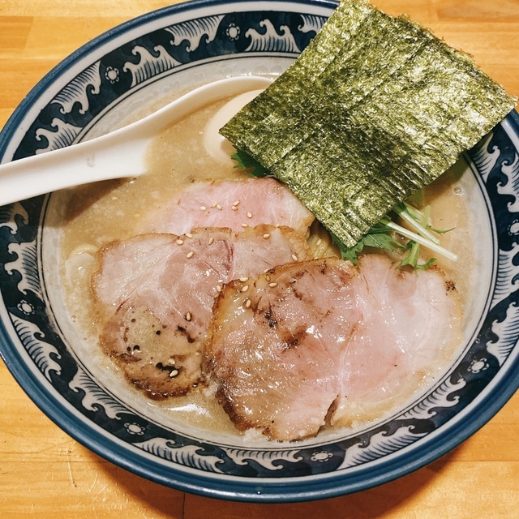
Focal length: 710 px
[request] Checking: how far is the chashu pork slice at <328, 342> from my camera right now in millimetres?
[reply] approx. 277 millimetres
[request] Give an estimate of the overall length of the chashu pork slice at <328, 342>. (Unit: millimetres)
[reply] approx. 100 millimetres
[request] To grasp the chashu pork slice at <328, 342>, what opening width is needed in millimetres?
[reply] approx. 65 millimetres
